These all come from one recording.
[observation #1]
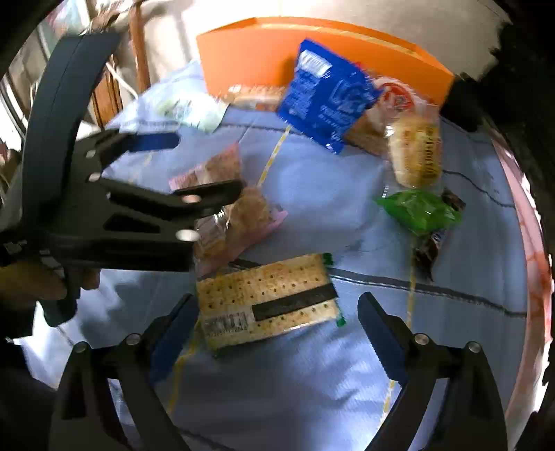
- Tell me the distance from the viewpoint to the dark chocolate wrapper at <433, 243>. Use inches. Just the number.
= 5.8
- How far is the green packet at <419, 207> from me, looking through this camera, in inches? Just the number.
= 5.9
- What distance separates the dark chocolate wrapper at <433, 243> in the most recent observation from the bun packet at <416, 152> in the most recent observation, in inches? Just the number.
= 3.2
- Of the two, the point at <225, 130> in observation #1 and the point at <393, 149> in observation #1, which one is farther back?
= point at <225, 130> in observation #1
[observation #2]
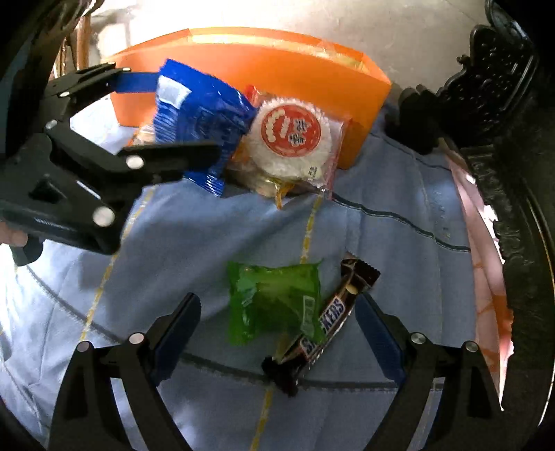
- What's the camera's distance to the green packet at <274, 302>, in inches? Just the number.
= 4.8
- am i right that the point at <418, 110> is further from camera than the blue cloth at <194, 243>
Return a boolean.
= true
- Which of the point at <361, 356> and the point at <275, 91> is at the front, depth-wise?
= point at <361, 356>
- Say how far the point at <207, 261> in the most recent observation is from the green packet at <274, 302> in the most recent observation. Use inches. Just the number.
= 2.4
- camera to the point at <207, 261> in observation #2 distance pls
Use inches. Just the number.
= 6.0
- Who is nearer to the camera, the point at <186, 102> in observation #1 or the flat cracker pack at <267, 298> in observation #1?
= flat cracker pack at <267, 298> in observation #1
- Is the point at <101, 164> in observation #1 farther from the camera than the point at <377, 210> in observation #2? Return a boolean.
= false
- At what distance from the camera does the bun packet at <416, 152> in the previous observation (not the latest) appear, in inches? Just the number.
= 6.0
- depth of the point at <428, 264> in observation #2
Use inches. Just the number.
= 7.1
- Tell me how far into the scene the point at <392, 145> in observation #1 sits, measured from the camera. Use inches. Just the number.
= 6.7
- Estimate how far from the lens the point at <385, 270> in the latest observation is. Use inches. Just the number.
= 6.7
